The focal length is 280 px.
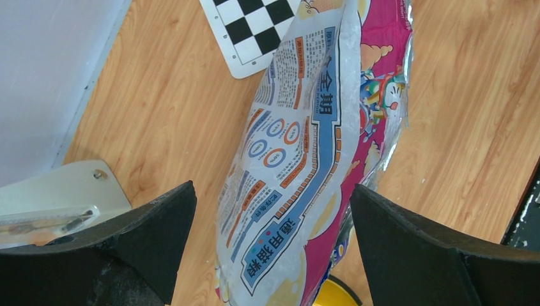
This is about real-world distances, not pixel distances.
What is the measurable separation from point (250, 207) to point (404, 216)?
16.3 cm

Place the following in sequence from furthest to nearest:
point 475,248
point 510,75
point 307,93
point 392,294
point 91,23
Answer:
point 91,23 → point 510,75 → point 307,93 → point 392,294 → point 475,248

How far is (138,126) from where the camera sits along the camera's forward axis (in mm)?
475

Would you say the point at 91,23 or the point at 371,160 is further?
the point at 91,23

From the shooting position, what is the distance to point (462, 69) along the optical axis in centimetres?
41.8

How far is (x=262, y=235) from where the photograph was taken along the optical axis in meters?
0.212

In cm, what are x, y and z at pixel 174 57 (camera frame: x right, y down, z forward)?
(-16.2, -16.2, 47.1)

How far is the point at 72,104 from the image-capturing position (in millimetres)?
488

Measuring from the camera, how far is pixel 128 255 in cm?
8.1

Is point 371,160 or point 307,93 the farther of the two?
point 307,93

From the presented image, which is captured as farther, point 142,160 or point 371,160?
point 142,160

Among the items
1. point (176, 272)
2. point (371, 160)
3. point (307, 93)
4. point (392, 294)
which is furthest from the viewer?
point (307, 93)

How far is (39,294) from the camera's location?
54 millimetres

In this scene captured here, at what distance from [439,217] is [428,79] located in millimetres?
214

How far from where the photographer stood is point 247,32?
0.457 meters

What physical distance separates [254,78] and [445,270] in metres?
0.421

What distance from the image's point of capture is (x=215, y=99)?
461 millimetres

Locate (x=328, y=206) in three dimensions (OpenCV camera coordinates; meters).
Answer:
(0.037, 0.033, 0.170)

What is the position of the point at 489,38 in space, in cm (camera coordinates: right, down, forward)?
(33.8, -17.7, 41.4)

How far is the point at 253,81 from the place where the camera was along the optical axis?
0.454m

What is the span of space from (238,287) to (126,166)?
358 mm

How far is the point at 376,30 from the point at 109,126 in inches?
18.34

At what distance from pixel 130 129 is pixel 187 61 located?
0.500 feet
